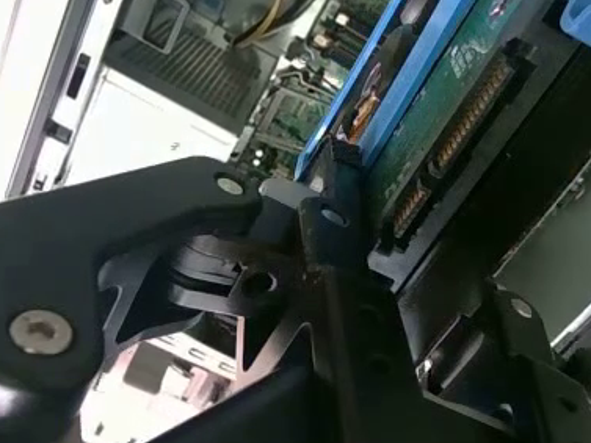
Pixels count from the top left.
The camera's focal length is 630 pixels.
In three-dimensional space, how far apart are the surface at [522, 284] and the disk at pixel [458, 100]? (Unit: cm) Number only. 40.1
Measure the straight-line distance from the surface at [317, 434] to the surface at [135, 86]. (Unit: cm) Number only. 29.7
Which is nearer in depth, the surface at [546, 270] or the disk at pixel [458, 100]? disk at pixel [458, 100]
